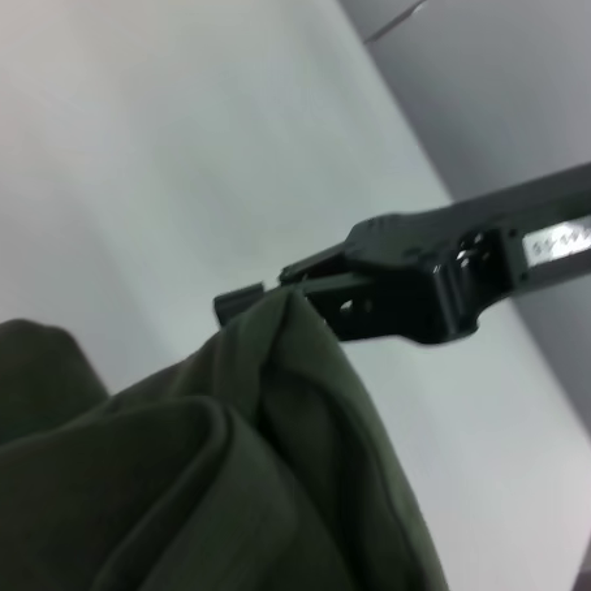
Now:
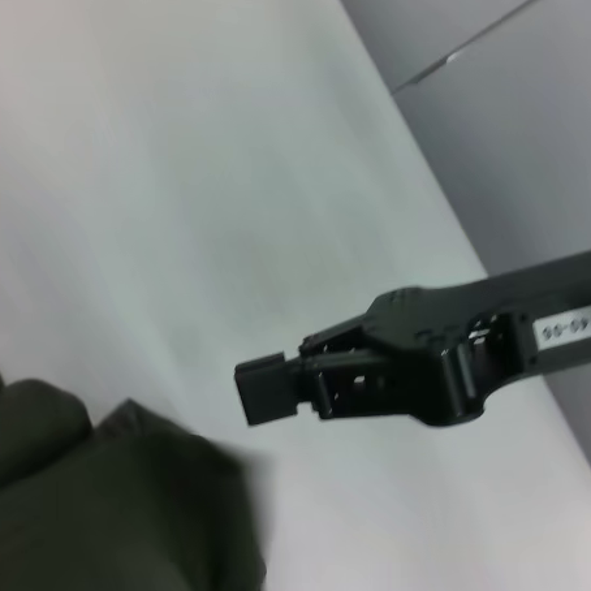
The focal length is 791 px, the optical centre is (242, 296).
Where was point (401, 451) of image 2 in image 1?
[386, 385]
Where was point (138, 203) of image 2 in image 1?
[115, 139]
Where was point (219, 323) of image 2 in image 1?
[201, 259]
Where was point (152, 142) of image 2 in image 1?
[128, 77]
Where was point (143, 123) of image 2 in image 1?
[118, 58]
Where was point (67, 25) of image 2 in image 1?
out of view
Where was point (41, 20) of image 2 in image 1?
out of view
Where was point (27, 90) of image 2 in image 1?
out of view
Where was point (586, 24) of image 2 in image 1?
out of view
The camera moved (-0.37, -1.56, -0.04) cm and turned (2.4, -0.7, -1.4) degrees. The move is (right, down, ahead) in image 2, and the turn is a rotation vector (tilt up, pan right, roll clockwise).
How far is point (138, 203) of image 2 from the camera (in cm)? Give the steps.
In image 1: (115, 139)
Lens distortion: small
With the camera's turn undone = (115, 139) rotated by (-2.4, 0.7, 1.4) degrees = (129, 171)
Disparity in y = 171 - 203 = -32 px
Pixels from centre = 171 - 296 = -125 px
Depth = (focal length × move down - pixels from centre × move ahead) / disparity = (791 × (-1.56) - (-125) × (-0.04)) / (-32) = (-1233.96 - 5) / (-32) = -1238.96 / (-32) = 38.7 cm
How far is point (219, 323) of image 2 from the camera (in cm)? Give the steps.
In image 1: (201, 259)
Lens distortion: small
With the camera's turn undone = (201, 259) rotated by (-2.4, 0.7, 1.4) degrees = (211, 291)
Disparity in y = 291 - 323 = -32 px
Pixels from centre = 291 - 296 = -5 px
Depth = (focal length × move down - pixels from centre × move ahead) / disparity = (791 × (-1.56) - (-5) × (-0.04)) / (-32) = (-1233.96 - 0.2) / (-32) = -1234.16 / (-32) = 38.6 cm
